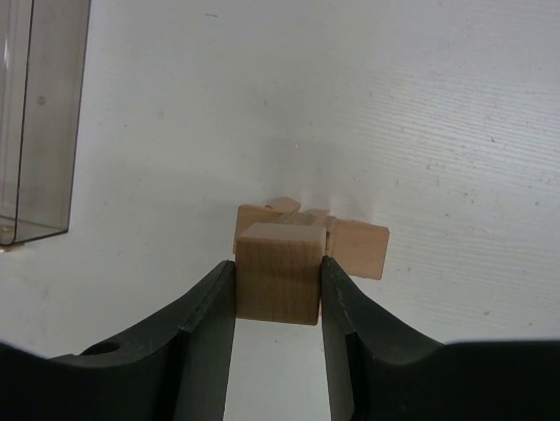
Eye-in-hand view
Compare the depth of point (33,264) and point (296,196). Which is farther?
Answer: point (33,264)
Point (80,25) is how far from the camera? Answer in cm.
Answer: 34.6
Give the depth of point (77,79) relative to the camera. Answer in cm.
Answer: 35.2
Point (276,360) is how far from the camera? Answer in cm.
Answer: 34.4
